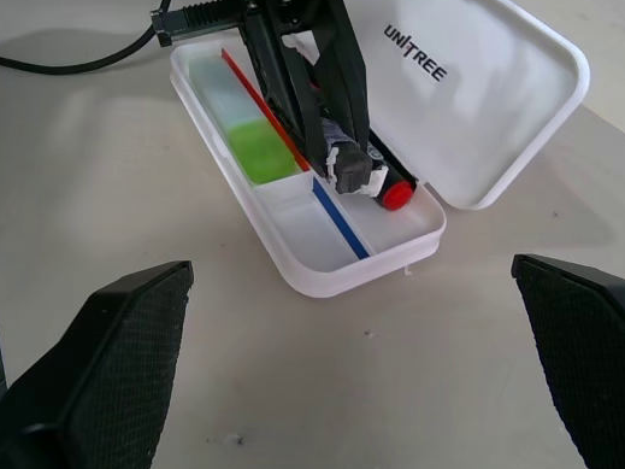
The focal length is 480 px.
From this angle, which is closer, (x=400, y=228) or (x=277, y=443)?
(x=277, y=443)

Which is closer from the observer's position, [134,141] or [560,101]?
[560,101]

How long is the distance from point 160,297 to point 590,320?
0.07m

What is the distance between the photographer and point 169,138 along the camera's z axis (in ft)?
0.91

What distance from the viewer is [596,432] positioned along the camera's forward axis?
0.239 feet

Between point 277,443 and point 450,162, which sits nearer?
point 277,443

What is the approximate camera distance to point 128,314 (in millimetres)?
73

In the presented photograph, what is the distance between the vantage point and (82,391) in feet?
0.20

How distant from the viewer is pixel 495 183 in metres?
0.21

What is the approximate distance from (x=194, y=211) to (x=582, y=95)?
182 millimetres

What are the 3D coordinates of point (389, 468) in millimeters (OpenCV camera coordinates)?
(28, 84, 169)

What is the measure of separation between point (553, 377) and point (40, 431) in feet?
0.27

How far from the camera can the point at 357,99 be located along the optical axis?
202 mm

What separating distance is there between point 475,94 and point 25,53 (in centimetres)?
29.1

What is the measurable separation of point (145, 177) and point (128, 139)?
3.4cm

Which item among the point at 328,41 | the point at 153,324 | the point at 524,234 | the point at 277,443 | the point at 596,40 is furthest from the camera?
the point at 596,40

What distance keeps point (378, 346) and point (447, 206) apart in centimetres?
9.7

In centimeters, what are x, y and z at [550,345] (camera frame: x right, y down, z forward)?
(4.5, 2.1, 8.8)

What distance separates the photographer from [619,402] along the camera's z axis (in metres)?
0.07

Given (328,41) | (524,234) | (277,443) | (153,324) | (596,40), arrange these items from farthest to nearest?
1. (596,40)
2. (524,234)
3. (328,41)
4. (277,443)
5. (153,324)

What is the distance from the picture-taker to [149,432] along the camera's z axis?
3.04 inches

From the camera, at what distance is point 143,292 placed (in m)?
0.08

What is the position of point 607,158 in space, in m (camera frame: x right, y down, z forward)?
(0.186, -0.048, 0.292)
